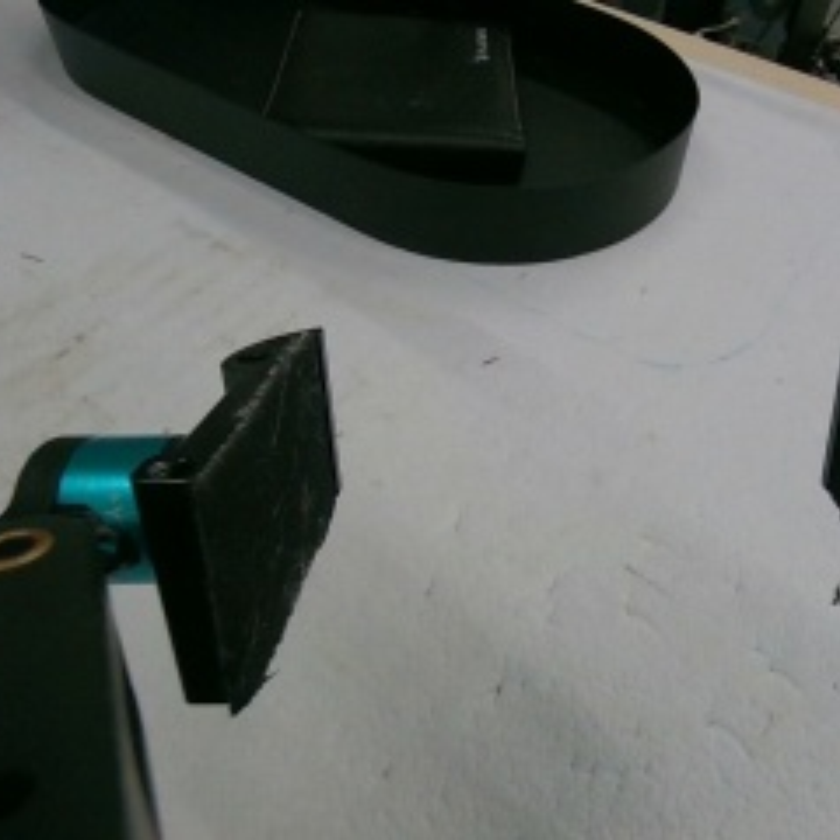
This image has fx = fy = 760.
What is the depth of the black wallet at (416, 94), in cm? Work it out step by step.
Actual size ≈ 9.5 cm
Edges: (274, 79), (518, 106)
Size in pixels = √((518 − 274)² + (106 − 79)²) = 245 px
Distance from the camera = focal length × actual size ÷ size in pixels = 760 × 9.5 ÷ 245 = 29.5 cm
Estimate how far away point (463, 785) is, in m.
0.147
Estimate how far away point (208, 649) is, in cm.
7.7
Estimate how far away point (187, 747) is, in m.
0.148
